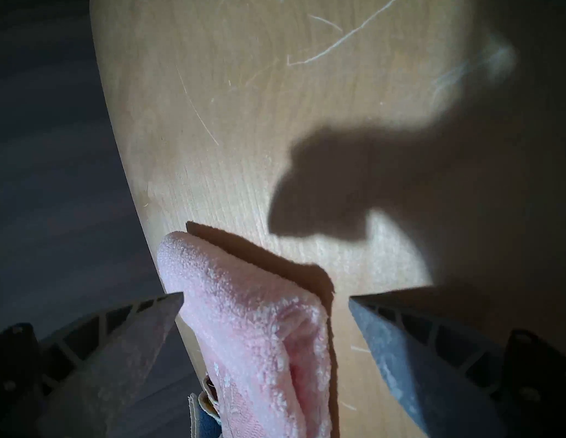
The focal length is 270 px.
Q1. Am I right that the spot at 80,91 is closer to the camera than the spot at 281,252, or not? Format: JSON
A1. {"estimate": false}

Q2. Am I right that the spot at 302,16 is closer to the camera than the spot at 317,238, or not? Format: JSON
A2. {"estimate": true}

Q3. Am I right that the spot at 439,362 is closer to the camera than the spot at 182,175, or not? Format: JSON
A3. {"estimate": true}

